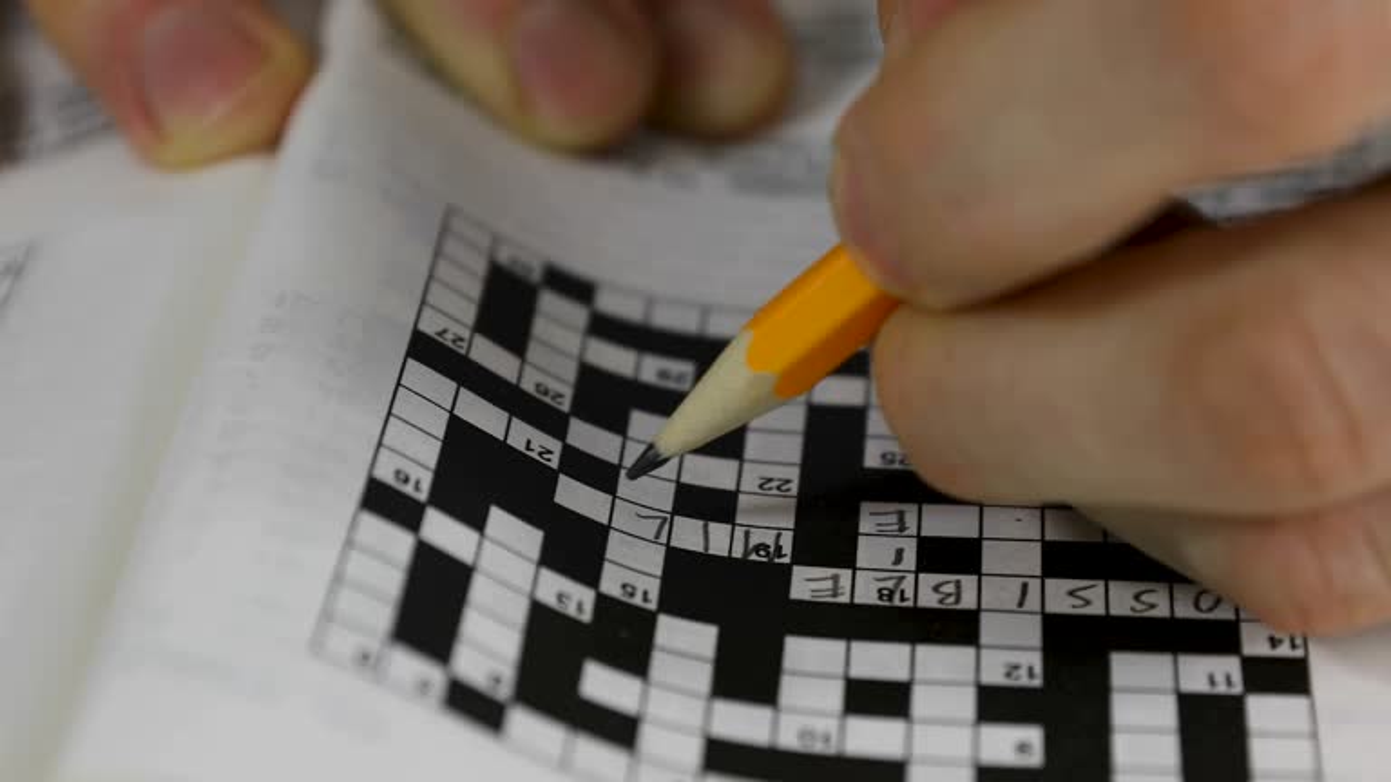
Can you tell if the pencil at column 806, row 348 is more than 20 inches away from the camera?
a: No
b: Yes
a
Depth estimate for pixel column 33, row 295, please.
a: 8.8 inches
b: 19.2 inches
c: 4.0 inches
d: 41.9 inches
a
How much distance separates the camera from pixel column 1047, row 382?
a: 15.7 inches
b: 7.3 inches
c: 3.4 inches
b
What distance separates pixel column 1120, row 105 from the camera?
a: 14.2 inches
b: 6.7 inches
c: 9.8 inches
b
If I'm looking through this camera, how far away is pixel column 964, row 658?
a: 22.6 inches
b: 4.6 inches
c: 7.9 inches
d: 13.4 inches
c
